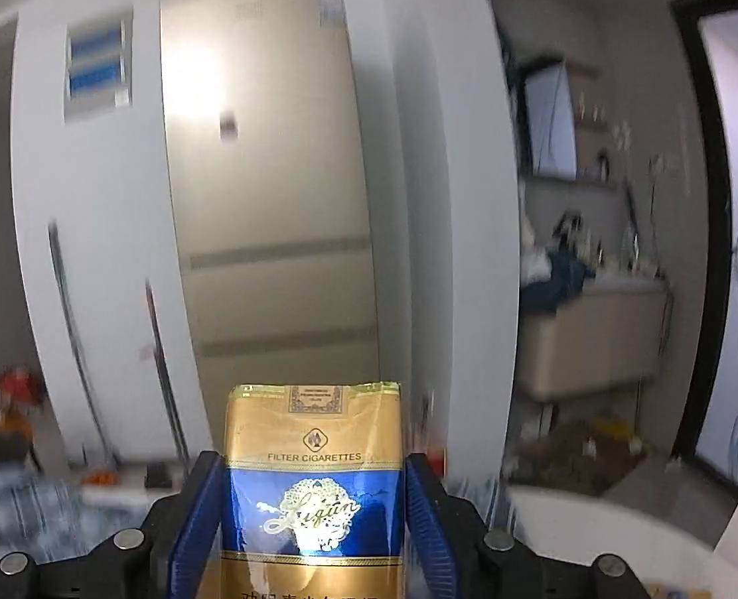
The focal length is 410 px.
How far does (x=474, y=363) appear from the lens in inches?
51.26

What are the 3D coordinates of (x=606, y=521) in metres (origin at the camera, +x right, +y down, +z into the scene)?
(0.275, 0.227, 0.346)

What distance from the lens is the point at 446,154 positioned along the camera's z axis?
1164mm

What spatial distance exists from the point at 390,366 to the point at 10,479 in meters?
1.526

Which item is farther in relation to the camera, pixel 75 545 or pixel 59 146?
pixel 59 146

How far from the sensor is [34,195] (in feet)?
4.204

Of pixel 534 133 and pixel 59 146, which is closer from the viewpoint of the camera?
pixel 59 146

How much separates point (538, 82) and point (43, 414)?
3.569m

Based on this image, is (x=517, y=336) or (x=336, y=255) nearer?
(x=336, y=255)

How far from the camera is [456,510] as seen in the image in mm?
84

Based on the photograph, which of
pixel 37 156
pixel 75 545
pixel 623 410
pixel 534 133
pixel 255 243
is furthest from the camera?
pixel 623 410

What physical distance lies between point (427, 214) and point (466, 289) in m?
0.319

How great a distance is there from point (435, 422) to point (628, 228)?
1.341 meters

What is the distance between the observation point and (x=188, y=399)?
1555 millimetres

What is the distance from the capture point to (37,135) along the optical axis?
123.4cm

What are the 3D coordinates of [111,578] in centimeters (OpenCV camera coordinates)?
(-4.5, 5.0, 4.9)

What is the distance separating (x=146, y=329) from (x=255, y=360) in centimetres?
70.9

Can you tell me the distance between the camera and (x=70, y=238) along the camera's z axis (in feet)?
4.441

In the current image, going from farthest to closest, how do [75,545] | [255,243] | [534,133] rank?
[534,133] > [255,243] > [75,545]

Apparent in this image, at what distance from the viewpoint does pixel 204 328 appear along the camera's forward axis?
104.9 centimetres

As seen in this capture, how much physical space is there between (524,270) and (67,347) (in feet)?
6.090

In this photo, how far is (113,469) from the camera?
4.971 ft

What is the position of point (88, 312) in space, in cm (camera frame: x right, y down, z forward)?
(-116.6, 2.1, 142.2)
